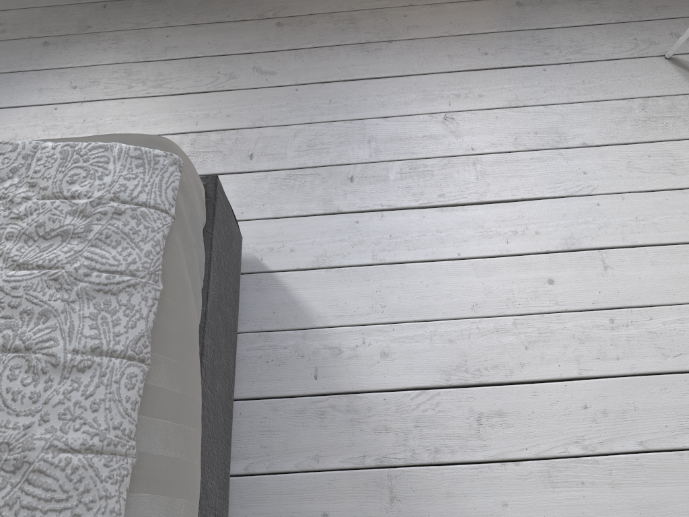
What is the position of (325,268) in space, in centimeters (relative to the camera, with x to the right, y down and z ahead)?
(-5, 3, 161)

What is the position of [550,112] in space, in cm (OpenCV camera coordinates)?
(63, -44, 183)

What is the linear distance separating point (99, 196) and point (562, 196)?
1218 mm

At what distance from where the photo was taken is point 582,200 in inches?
65.3

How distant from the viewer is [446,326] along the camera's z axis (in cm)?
149

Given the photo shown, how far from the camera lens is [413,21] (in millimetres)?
2073

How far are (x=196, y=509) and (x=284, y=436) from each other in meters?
0.46

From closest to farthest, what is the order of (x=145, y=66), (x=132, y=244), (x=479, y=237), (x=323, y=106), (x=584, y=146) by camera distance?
1. (x=132, y=244)
2. (x=479, y=237)
3. (x=584, y=146)
4. (x=323, y=106)
5. (x=145, y=66)

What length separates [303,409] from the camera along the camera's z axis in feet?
4.64

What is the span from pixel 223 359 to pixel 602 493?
87 cm

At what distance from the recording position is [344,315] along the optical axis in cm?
153

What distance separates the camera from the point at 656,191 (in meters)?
1.66

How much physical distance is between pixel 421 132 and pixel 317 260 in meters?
0.54

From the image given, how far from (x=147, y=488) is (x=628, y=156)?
153 cm

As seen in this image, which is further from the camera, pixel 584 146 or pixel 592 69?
pixel 592 69

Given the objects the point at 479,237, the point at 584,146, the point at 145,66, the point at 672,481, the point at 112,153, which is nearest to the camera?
the point at 112,153

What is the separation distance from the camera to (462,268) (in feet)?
5.16

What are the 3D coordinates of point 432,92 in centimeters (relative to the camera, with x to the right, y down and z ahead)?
(28, -52, 190)

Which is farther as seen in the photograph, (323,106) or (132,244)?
(323,106)

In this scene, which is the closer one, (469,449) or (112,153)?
(112,153)

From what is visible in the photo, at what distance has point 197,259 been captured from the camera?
1.20 m

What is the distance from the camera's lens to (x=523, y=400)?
1391 mm

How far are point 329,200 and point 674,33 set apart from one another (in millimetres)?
1291
